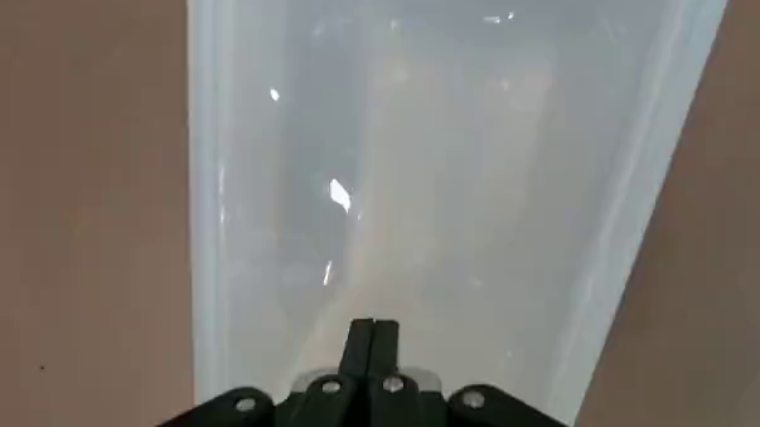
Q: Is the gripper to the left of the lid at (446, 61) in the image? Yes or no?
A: yes
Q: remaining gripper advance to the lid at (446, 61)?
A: 11 cm
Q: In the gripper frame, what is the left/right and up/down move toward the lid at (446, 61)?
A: 3 cm to the right, 10 cm up
